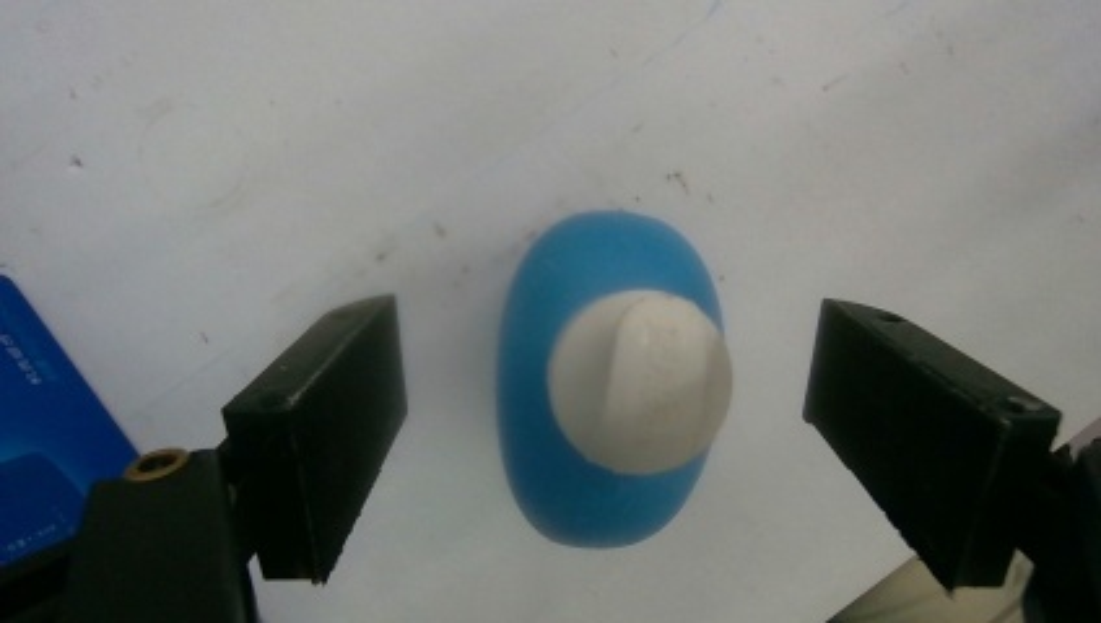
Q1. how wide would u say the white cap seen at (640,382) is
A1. 3 cm

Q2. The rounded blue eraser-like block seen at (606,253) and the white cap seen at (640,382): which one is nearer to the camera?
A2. The white cap

